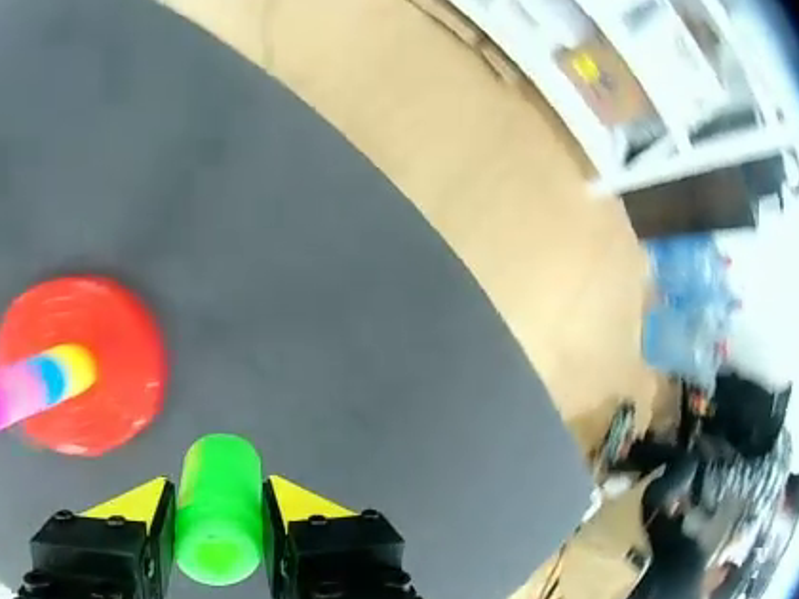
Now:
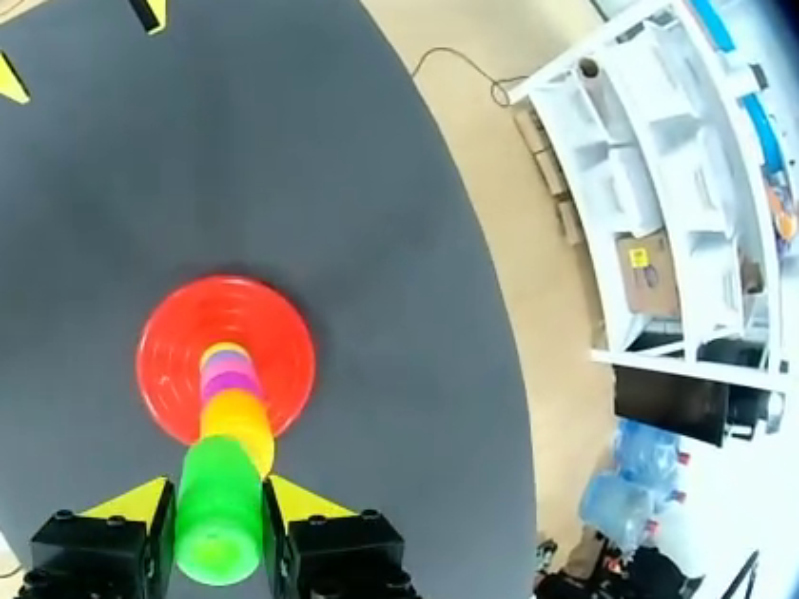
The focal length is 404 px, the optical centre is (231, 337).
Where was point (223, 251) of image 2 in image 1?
[36, 266]
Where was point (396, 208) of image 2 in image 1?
[179, 136]
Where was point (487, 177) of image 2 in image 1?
[392, 59]
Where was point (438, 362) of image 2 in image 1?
[302, 270]
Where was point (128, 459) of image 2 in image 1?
[46, 482]
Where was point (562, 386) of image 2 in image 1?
[569, 236]
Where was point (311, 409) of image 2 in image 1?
[175, 378]
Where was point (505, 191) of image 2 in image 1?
[417, 64]
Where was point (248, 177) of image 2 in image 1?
[33, 190]
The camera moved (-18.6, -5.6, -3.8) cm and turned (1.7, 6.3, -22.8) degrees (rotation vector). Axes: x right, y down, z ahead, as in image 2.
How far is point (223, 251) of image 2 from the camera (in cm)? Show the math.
Match in image 1: (36, 266)
Lens distortion: too large to triangulate
Depth ≈ 38.5 cm
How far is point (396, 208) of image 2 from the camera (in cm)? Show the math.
Match in image 1: (179, 136)
Lens distortion: too large to triangulate
Depth ≈ 38.7 cm
